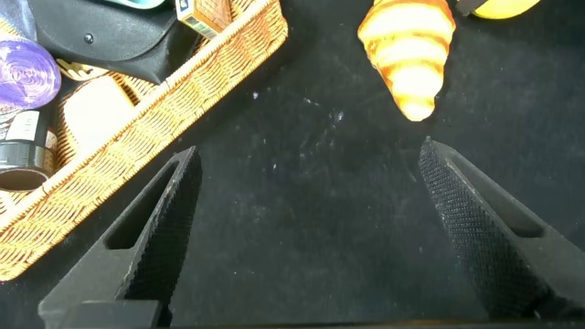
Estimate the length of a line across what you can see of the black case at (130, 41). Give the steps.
Actual span: about 16.5 cm
Endpoints: (38, 38), (196, 44)
Span in pixels = sqrt((196 - 38)^2 + (44 - 38)^2) = 158 px
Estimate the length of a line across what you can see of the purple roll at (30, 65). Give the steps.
Actual span: about 6.2 cm
Endpoints: (30, 41), (30, 108)
Span in pixels = 108 - 41 = 67 px
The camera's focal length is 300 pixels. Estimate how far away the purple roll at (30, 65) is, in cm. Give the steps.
Depth = focal length * actual span / span in pixels = 300 * 6.2 / 67 = 27.8 cm
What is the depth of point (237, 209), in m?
0.279
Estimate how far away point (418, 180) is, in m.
0.262
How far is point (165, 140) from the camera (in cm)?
30.0
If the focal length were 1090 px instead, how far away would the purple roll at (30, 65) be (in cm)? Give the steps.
Depth = focal length * actual span / span in pixels = 1090 * 6.2 / 67 = 100.9 cm
